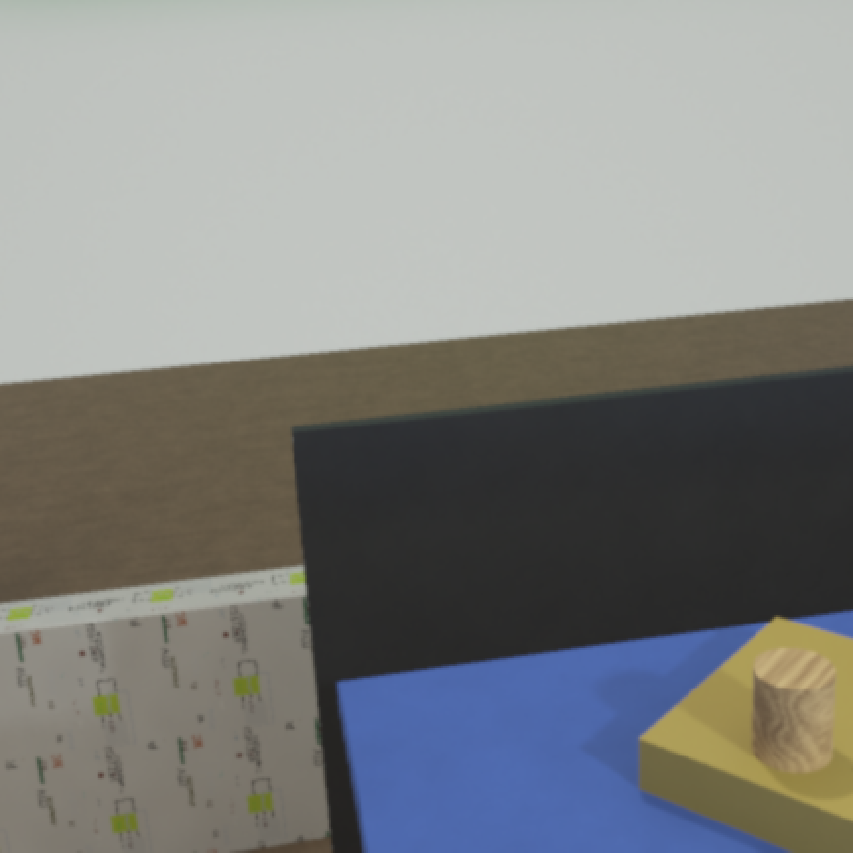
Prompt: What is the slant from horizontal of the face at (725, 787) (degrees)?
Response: 90

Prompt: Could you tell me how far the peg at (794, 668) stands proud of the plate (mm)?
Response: 64

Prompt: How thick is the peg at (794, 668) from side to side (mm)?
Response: 54

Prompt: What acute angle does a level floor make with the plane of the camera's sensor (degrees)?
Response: 70

